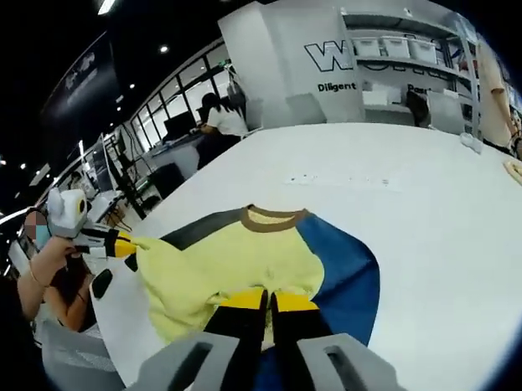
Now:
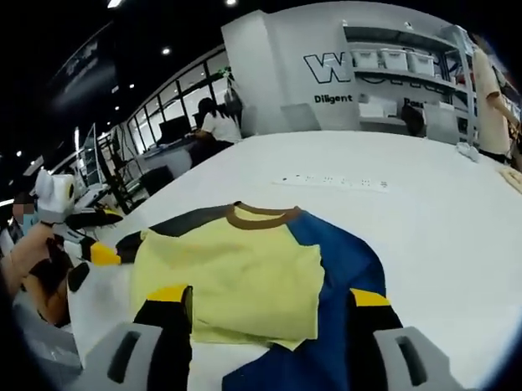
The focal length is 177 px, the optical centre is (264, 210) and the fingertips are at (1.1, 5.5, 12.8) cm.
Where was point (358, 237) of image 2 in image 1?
[358, 239]
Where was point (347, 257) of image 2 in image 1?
[348, 259]
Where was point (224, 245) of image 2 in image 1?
[242, 248]
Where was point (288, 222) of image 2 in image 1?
[298, 224]
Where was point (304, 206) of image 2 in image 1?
[311, 208]
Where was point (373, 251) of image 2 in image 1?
[371, 253]
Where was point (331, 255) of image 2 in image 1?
[335, 256]
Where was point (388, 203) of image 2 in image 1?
[389, 202]
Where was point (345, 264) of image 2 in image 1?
[347, 265]
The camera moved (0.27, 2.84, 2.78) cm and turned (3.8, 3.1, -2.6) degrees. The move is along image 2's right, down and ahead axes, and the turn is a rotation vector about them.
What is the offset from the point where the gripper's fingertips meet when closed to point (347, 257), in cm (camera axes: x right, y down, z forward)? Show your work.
Same point in image 1: (348, 259)
Lens distortion: too large to triangulate
Depth by eye ≈ 19.1 cm
Right of the camera ≈ 9.9 cm
Down from the camera ≈ 5.7 cm
From the fingertips = (right, down, depth) - fingertips = (9.9, 5.7, 19.1) - (1.1, 5.5, 12.8) = (8.8, 0.2, 6.3) cm
Would the fingertips close on that exact spot? no
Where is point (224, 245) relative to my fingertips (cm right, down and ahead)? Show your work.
Same point in image 1: (242, 248)
Lens distortion: small
With the camera's turn undone = (242, 248) rotated by (-3.8, -3.1, 2.6) degrees = (230, 260)
Parallax in y = 260 - 245 = 15 px
Pixels from centre = 260 - 210 = 50 px
Depth = (focal length × move down - pixels from centre × move ahead) / parallax = (177 × 2.84 - 50 × 2.78) / 15 = (502.68 - 139) / 15 = 363.68 / 15 = 24.2 cm
Right of the camera ≈ -5.6 cm
Down from the camera ≈ 5.0 cm
From the fingertips = (right, down, depth) - fingertips = (-5.6, 5.0, 24.2) - (1.1, 5.5, 12.8) = (-6.7, -0.5, 11.4) cm
Would the fingertips close on that exact spot? no
